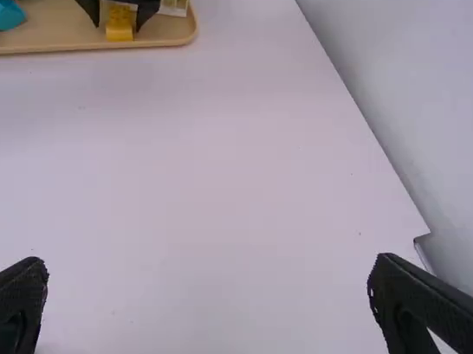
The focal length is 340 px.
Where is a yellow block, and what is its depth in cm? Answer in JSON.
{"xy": [119, 22], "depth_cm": 42.1}
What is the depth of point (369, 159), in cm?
41.4
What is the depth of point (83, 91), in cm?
38.8
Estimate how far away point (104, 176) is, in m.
0.342
